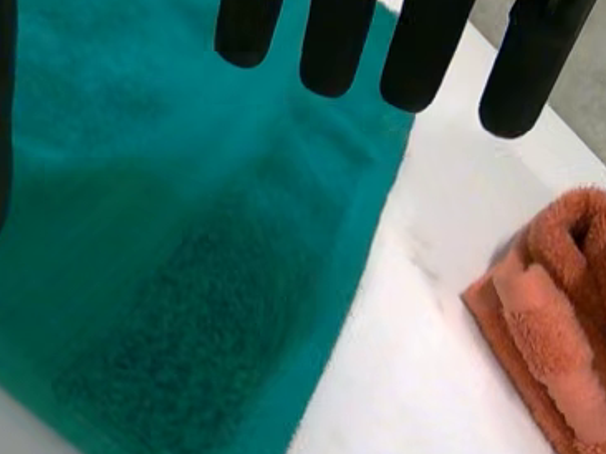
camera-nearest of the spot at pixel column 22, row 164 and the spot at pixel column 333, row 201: The spot at pixel column 22, row 164.
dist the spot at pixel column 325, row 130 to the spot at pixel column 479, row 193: 13 cm.
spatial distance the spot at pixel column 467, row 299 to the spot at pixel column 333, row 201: 8 cm.
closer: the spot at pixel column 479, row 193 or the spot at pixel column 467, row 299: The spot at pixel column 467, row 299.
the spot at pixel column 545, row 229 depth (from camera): 31 cm.
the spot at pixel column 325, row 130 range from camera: 31 cm.
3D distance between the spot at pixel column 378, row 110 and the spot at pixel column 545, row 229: 11 cm.
